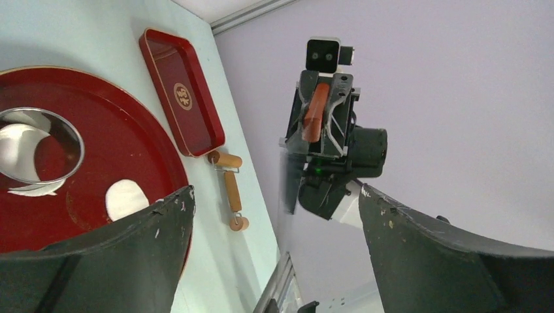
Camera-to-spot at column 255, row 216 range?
29.1 in
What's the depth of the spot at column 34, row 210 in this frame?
10.3 in
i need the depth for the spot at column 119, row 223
3.7 in
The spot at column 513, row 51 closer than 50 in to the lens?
Yes
